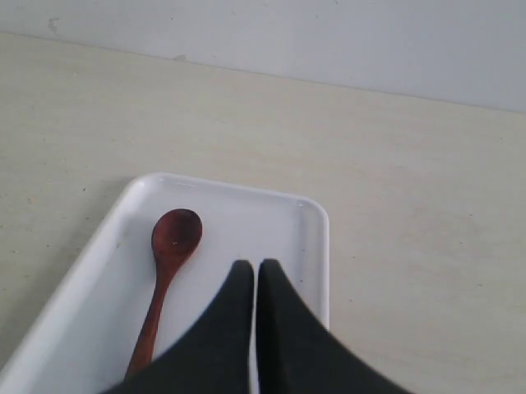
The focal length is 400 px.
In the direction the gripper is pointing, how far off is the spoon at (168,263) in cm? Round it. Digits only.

18

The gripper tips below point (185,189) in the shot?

yes

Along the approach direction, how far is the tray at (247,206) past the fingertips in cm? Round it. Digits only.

26

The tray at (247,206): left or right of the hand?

left

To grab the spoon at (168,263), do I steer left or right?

left

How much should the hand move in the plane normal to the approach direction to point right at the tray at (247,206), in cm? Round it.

1 left, 9 down

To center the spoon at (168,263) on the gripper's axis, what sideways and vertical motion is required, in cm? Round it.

7 left, 10 down

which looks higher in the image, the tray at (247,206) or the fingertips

the tray at (247,206)

